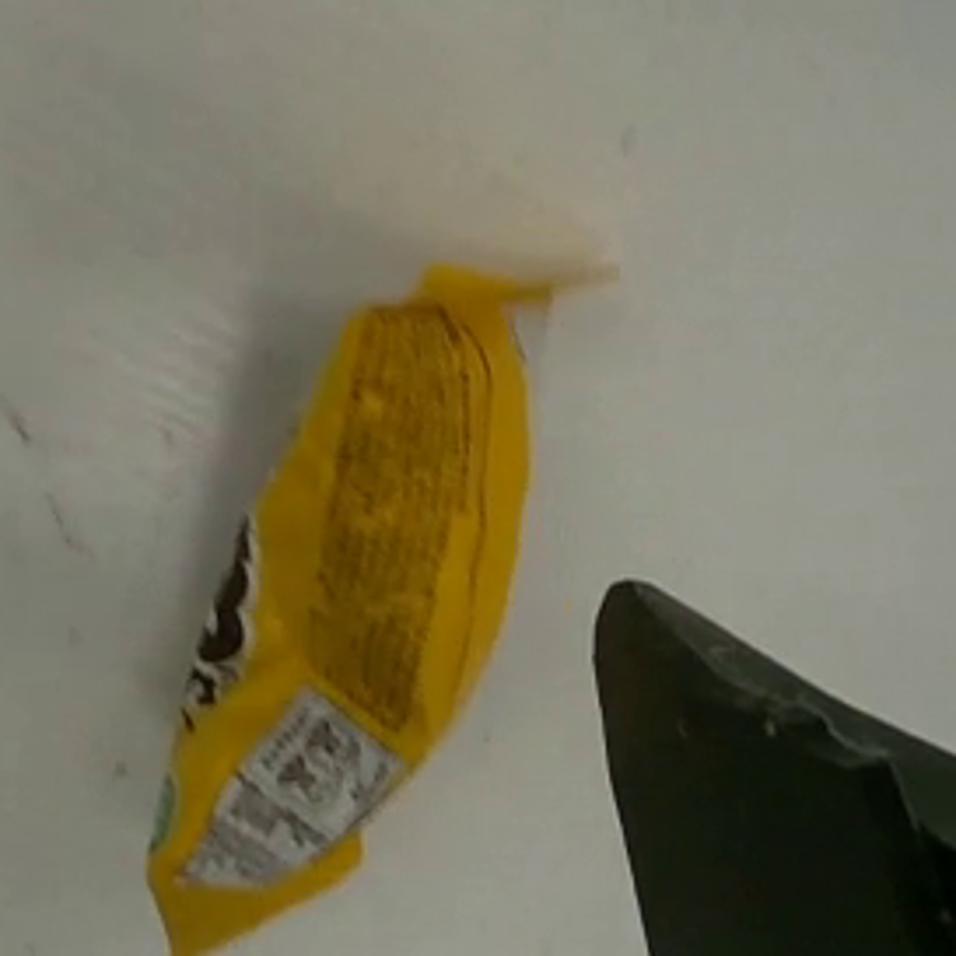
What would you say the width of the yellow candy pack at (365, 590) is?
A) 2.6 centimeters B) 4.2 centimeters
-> B
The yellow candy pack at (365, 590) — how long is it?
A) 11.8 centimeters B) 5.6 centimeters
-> A
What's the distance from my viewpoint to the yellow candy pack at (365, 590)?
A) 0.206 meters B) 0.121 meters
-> A
